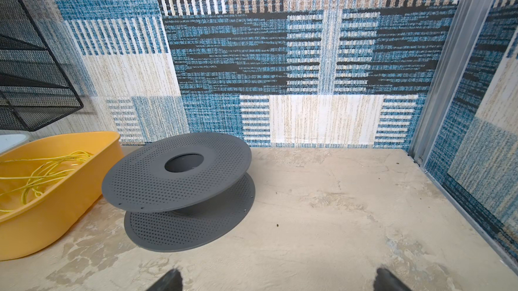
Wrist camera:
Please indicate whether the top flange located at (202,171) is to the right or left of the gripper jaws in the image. Left.
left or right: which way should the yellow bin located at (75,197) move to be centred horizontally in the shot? Right.
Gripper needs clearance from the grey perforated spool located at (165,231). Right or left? Right.
